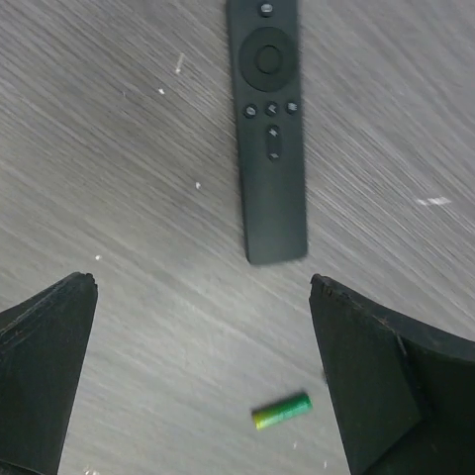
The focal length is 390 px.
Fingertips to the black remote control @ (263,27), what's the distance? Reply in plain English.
The distance separating the black remote control @ (263,27) from the fingertips is 14.2 centimeters.
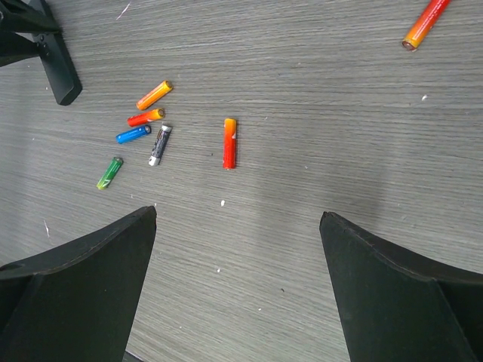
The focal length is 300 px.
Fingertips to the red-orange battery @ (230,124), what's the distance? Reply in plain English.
The distance separating the red-orange battery @ (230,124) from the fingertips is 12.1 centimeters.
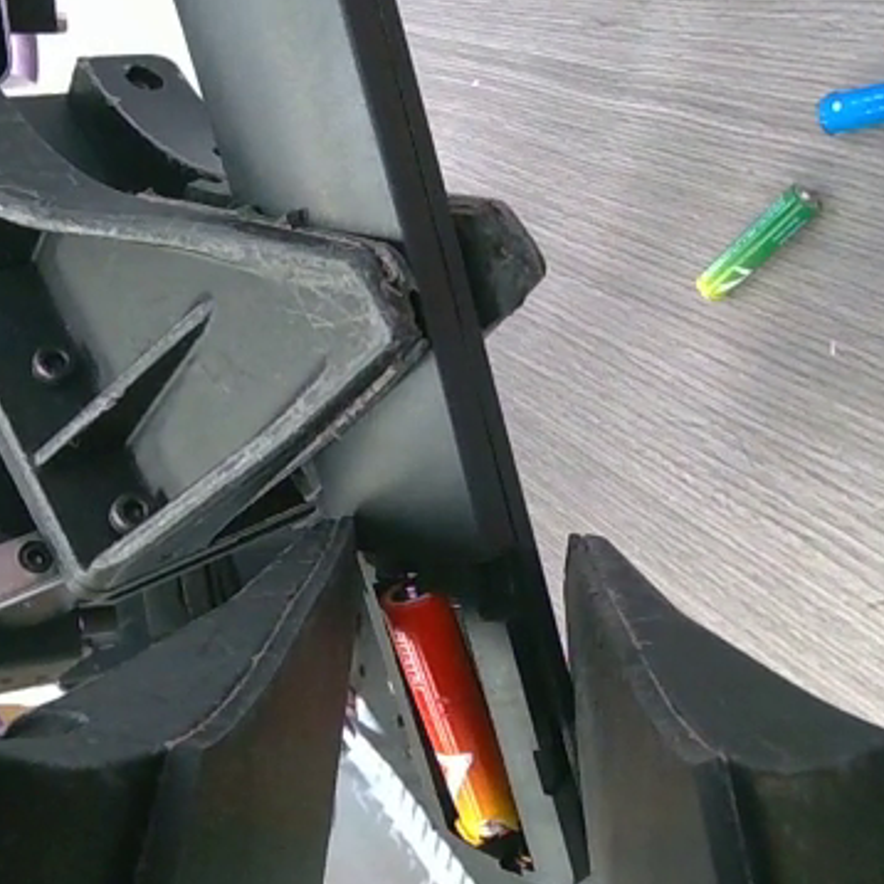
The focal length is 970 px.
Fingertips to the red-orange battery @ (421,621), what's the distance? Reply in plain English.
The distance separating the red-orange battery @ (421,621) from the fingertips is 1.4 centimeters.
